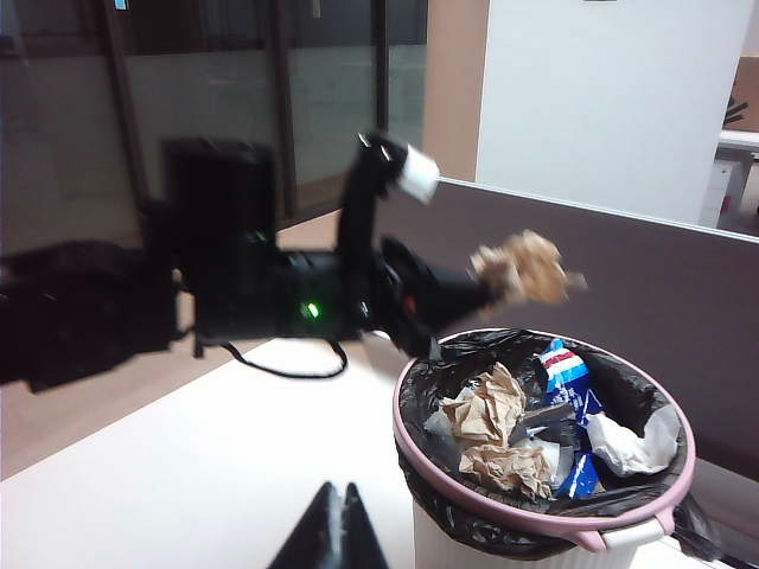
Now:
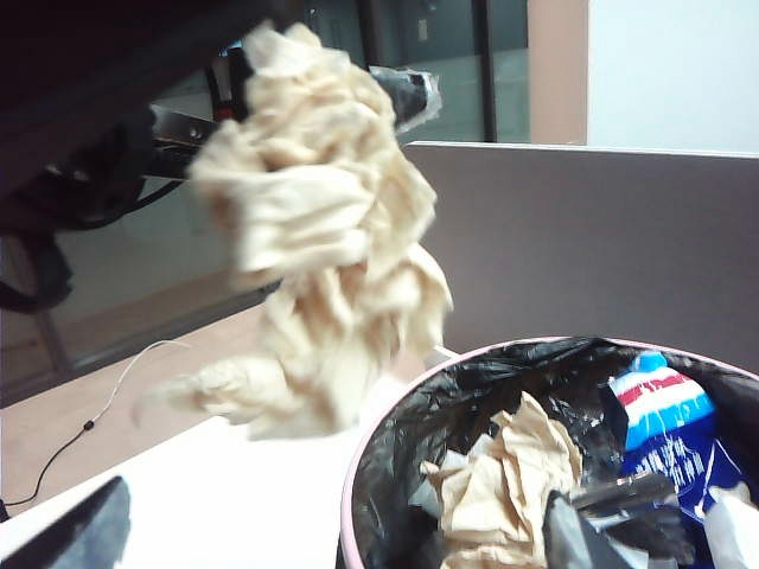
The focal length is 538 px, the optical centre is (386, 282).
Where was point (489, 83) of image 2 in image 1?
[383, 72]
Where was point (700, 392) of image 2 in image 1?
[581, 362]
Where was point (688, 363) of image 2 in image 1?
[574, 345]
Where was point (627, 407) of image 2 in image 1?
[547, 370]
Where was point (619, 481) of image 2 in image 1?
[543, 409]
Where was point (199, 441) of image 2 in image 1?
[175, 405]
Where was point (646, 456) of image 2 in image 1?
[555, 397]
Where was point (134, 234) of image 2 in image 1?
[14, 196]
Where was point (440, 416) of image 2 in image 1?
[433, 377]
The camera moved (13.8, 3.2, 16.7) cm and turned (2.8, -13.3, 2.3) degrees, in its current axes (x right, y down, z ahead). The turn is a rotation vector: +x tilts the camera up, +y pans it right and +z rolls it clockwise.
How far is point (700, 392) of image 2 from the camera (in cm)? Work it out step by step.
Same point in image 1: (581, 362)
Lens distortion: small
Without the rotation = (581, 362) rotated by (-2.8, 13.3, -2.3) degrees = (745, 389)
Shift in x = 745 - 700 = 45 px
Pixels from centre = 745 - 386 = 359 px
Depth = (focal length * move right - pixels from centre * move ahead) / shift = (538 * 13.8 - 359 * 16.7) / 45 = (7424.4 - 5995.3) / 45 = 1429.1 / 45 = 31.8 cm
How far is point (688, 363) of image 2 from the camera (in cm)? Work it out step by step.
Same point in image 1: (574, 345)
Lens distortion: small
Without the rotation = (574, 345) rotated by (-2.8, 13.3, -2.3) degrees = (735, 370)
Shift in x = 735 - 688 = 47 px
Pixels from centre = 735 - 386 = 349 px
Depth = (focal length * move right - pixels from centre * move ahead) / shift = (538 * 13.8 - 349 * 16.7) / 47 = (7424.4 - 5828.3) / 47 = 1596.1 / 47 = 34.0 cm
